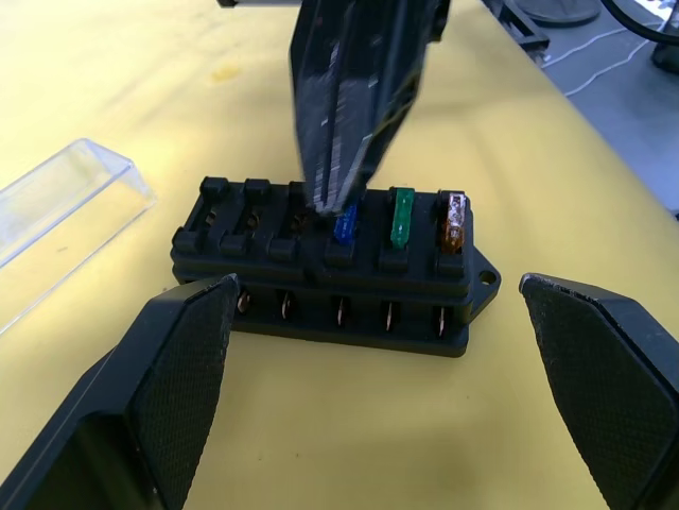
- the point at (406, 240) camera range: 117 mm
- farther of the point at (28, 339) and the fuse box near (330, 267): the point at (28, 339)
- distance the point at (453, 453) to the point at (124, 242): 146 mm
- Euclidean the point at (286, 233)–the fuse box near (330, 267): 21 mm
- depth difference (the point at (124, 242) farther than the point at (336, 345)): 37 mm
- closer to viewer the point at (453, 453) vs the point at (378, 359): the point at (453, 453)
